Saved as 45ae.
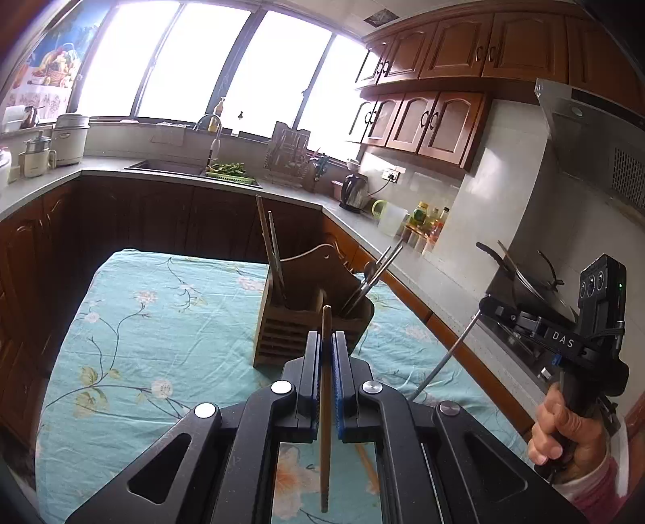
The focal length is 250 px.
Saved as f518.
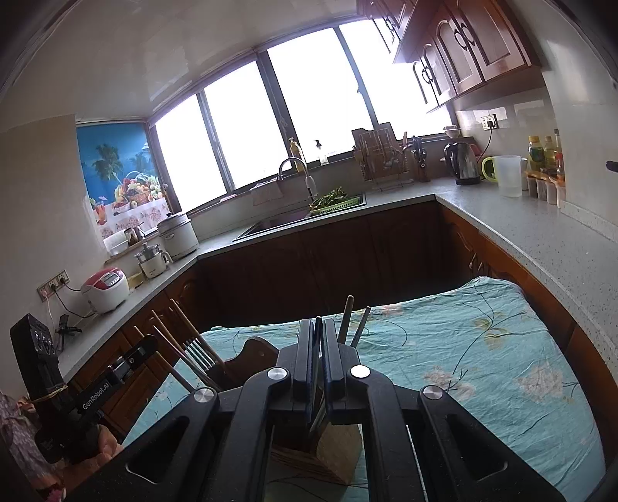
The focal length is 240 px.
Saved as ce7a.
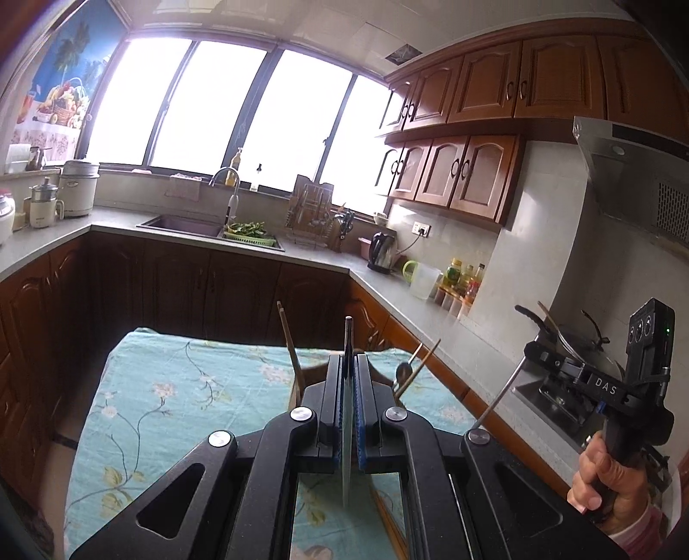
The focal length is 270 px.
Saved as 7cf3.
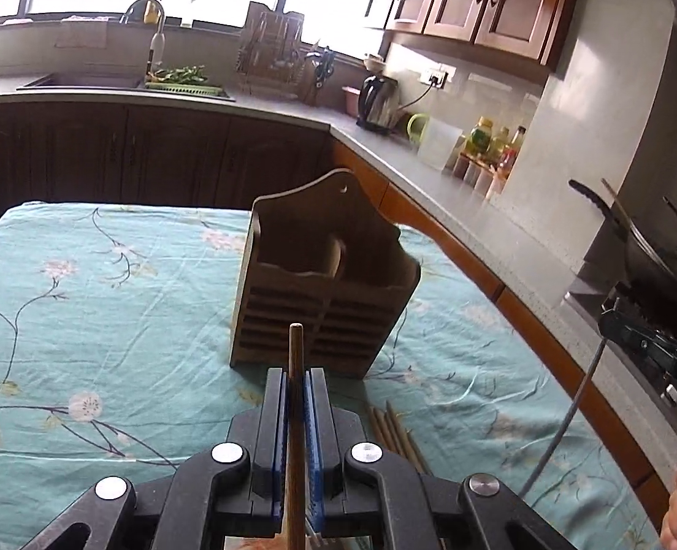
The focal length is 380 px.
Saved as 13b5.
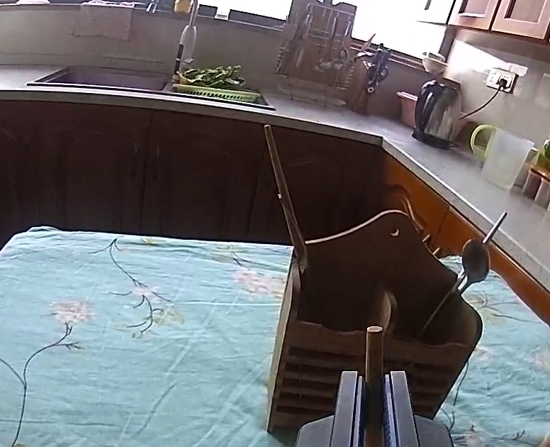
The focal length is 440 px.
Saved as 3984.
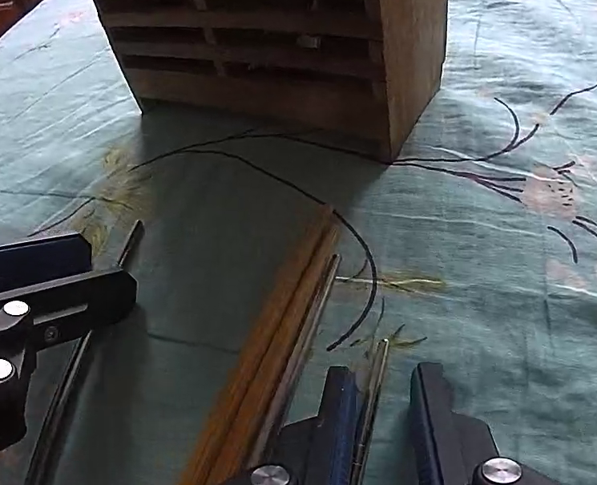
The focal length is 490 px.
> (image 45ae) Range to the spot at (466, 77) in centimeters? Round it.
The camera sees the spot at (466, 77) at a depth of 84 centimetres.
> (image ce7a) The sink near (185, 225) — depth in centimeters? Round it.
In camera coordinates, the sink near (185, 225) has a depth of 148 centimetres.
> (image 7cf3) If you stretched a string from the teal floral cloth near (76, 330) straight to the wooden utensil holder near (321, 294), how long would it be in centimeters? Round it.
The 3D distance between the teal floral cloth near (76, 330) and the wooden utensil holder near (321, 294) comes to 26 centimetres.
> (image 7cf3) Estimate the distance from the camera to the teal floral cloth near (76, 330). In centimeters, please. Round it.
In camera coordinates, the teal floral cloth near (76, 330) has a depth of 34 centimetres.
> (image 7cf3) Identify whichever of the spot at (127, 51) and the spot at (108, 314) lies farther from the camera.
Comparing how far the spot at (127, 51) and the spot at (108, 314) are from the camera, the farther is the spot at (127, 51).
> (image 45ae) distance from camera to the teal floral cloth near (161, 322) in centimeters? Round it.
The teal floral cloth near (161, 322) sits 36 centimetres from the camera.
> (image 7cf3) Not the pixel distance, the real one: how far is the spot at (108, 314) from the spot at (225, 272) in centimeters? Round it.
Taking depth into account, the spot at (108, 314) and the spot at (225, 272) are 17 centimetres apart.
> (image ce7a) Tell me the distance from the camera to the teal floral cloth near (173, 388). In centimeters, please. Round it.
Seen from the camera, the teal floral cloth near (173, 388) lies at a depth of 39 centimetres.
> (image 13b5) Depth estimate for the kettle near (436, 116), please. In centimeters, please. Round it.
By my estimate, the kettle near (436, 116) is 165 centimetres from the camera.
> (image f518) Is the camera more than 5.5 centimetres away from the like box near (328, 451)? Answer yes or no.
Yes
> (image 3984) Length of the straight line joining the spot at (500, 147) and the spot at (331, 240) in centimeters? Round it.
The 3D distance between the spot at (500, 147) and the spot at (331, 240) comes to 7 centimetres.
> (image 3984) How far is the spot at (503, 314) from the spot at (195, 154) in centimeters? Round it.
A straight line from the spot at (503, 314) to the spot at (195, 154) would be 13 centimetres long.
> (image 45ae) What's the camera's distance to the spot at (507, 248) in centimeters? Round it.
From the lens, the spot at (507, 248) is about 85 centimetres away.
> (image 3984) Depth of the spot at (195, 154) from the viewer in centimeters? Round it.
The picture puts the spot at (195, 154) at a depth of 19 centimetres.
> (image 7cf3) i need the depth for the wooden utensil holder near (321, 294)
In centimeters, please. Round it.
The distance between the lens and the wooden utensil holder near (321, 294) is 35 centimetres.
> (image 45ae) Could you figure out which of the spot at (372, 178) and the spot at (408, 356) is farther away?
From the camera's viewpoint, the farther of the spot at (372, 178) and the spot at (408, 356) is the spot at (372, 178).
